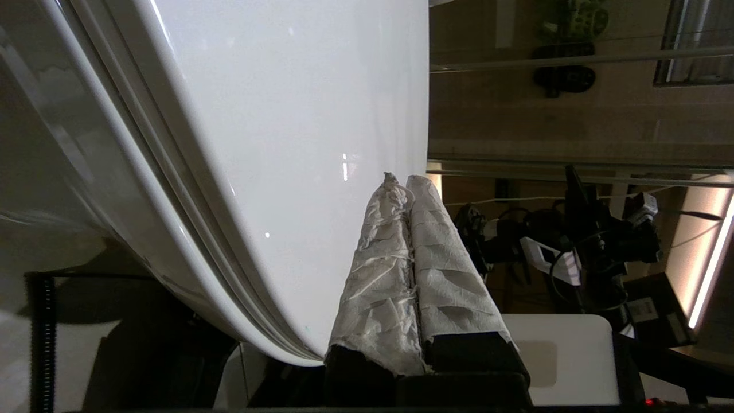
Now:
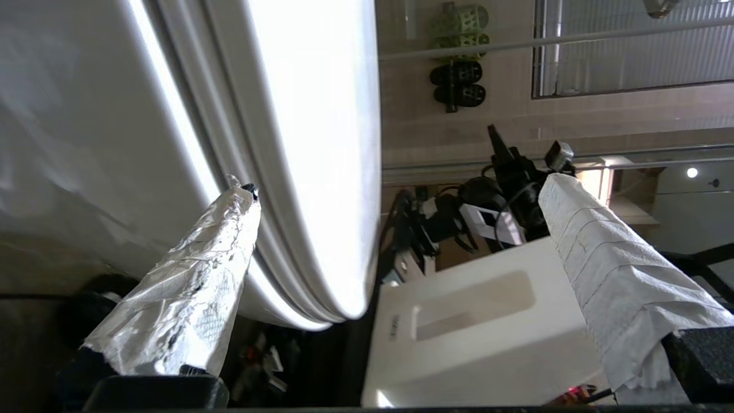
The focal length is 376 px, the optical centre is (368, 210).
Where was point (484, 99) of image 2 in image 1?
[593, 84]
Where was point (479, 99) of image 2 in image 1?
[587, 84]
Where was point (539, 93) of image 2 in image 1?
[666, 79]
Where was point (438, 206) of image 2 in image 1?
[499, 231]
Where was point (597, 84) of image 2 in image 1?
out of view
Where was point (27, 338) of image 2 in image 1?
[140, 307]
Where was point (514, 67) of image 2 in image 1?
[635, 49]
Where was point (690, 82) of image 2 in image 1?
out of view
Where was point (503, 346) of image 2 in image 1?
out of view
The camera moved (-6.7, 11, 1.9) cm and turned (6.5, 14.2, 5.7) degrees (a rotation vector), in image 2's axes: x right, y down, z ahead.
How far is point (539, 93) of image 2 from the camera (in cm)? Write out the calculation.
Same point in image 1: (666, 79)
Lens distortion: small
Corrected for the turn = (666, 79) rotated by (-6.5, -14.2, -5.7) degrees = (521, 120)
Parallax in y = 120 - 93 = 27 px
Pixels from centre = 120 - 210 = -90 px
Depth = (focal length * move down - pixels from centre * move ahead) / parallax = (376 * 11 - (-90) * 1.9) / 27 = (4136 - (-171)) / 27 = 4307 / 27 = 159.5 cm
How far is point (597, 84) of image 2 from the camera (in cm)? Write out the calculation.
Same point in image 1: out of view, so can't triangulate
Depth: about 153.4 cm
